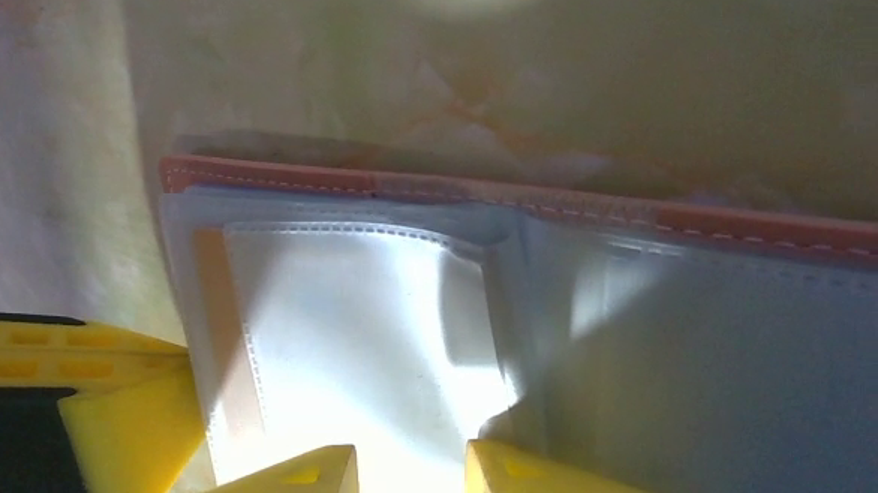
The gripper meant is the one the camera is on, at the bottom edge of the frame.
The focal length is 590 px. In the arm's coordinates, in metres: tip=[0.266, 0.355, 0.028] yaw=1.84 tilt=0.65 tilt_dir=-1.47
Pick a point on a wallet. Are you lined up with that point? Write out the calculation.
Wallet: pixel (676, 349)
Going straight down, the gripper lands at: (437, 447)
Gap right in the picture ≈ 0.033 m
Gap up in the picture ≈ 0.026 m
Picture right, in the arm's axes = (cos(yaw), sin(yaw)) = (cos(1.84), sin(1.84)) = (-0.266, 0.964)
Picture up, in the arm's axes = (-sin(yaw), cos(yaw)) = (-0.964, -0.266)
Move = gap right · picture right + gap up · picture up = 0.033 · (-0.266, 0.964) + 0.026 · (-0.964, -0.266) = (-0.034, 0.025) m
Target = tip + move = (0.266, 0.355) + (-0.034, 0.025) = (0.232, 0.380) m
Length of the move = √((-0.034)² + 0.025²) = 0.042 m
Lined up (within 0.02 m)? 0.042 ≥ 0.02, so no
